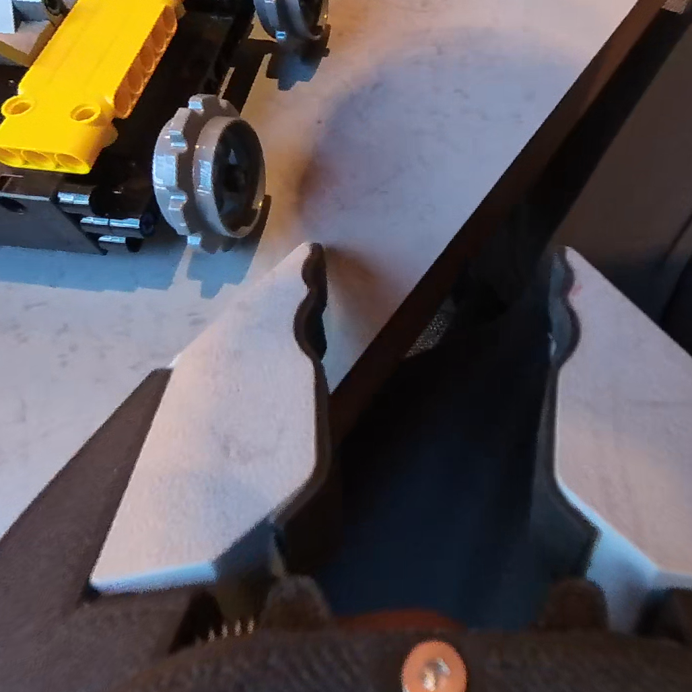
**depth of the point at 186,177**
13.0 cm

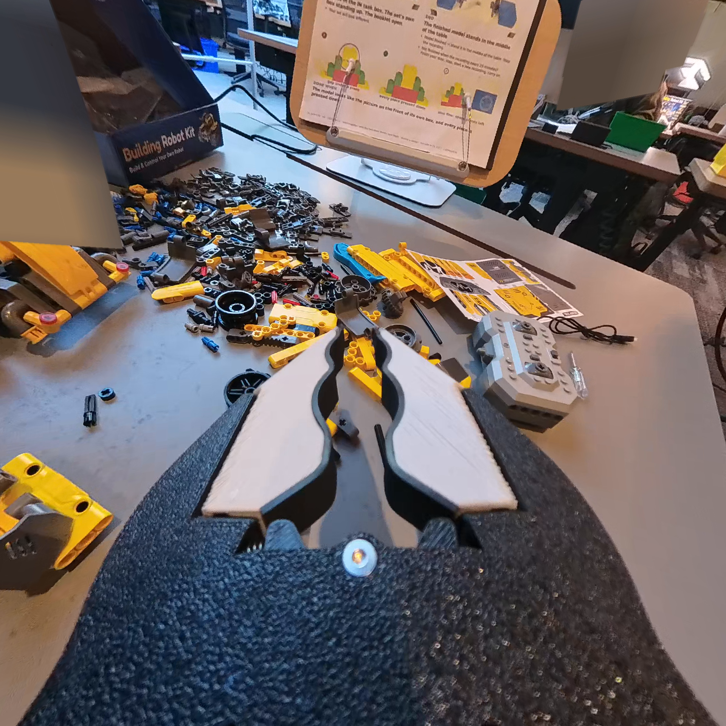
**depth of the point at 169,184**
38.5 cm

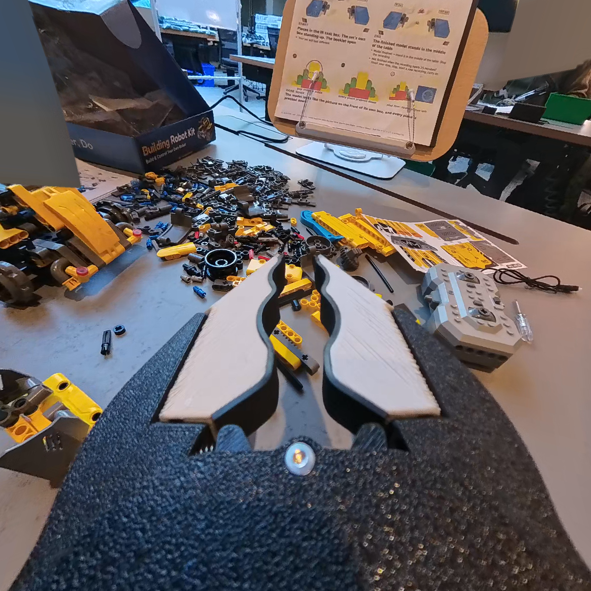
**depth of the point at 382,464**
5.2 cm

